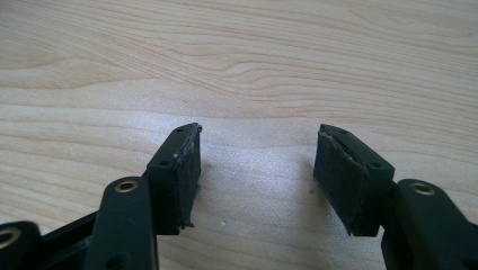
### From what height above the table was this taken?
The camera is at 103 mm.

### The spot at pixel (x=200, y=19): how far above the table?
It's 0 mm up.

